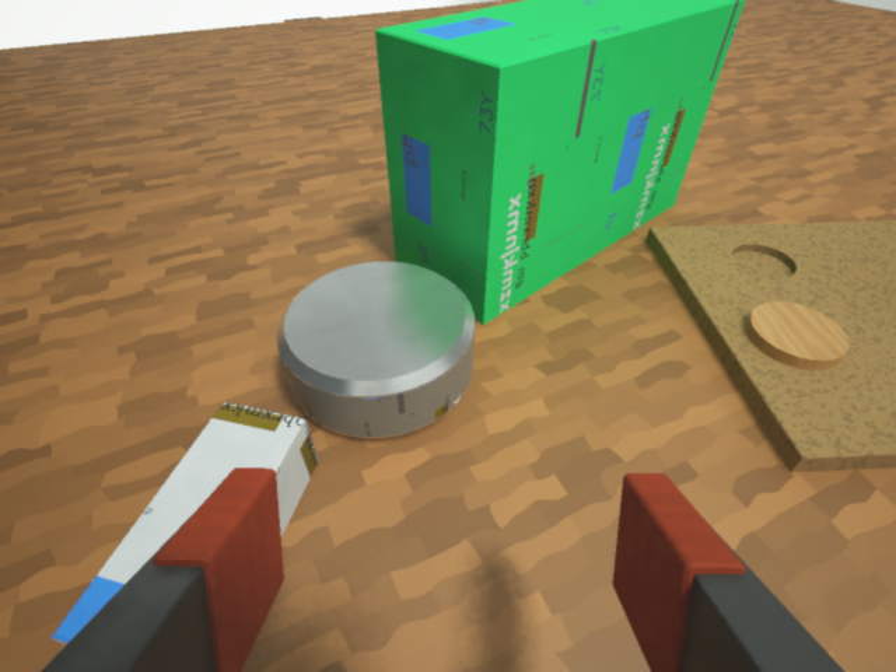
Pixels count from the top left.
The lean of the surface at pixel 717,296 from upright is 90 deg.
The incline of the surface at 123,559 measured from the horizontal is 0 deg.
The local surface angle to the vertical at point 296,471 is 0 deg.
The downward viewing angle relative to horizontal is 44 deg.
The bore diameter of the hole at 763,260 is 3 cm.
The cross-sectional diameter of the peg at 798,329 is 4 cm.
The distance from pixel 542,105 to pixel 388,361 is 12 cm.
